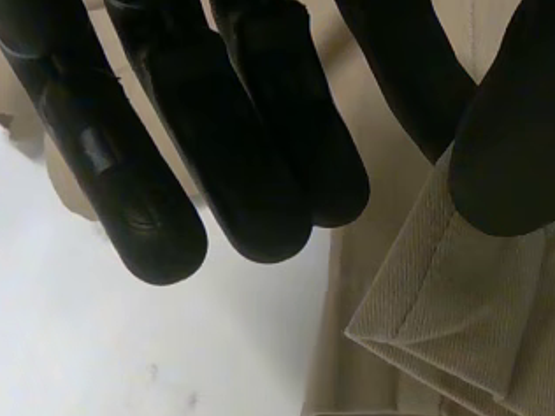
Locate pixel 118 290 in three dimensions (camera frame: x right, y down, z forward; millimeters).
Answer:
(-62, 33, 275)

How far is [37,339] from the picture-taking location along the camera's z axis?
293 mm

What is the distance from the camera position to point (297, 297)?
220mm

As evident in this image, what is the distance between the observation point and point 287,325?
21.8cm

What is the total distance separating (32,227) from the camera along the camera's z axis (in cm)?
33.8

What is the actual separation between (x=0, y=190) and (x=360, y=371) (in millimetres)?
258

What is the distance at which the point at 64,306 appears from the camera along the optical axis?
29.2 cm

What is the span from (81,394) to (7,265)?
10.1 centimetres

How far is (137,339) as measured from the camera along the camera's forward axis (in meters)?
0.254

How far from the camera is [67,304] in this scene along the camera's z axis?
29.1 centimetres

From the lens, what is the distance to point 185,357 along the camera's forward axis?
0.236 m

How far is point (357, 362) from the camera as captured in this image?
0.616ft

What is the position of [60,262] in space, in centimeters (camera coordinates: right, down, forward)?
(-9.4, 2.4, 30.9)

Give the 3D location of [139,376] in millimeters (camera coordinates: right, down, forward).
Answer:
(-48, 60, 244)
